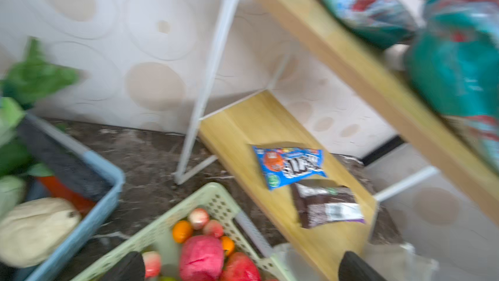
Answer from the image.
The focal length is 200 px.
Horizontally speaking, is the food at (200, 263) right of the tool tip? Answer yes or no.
no
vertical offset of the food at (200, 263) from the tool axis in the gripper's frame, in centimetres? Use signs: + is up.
-16.5
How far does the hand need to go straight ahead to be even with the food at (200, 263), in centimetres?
11.9
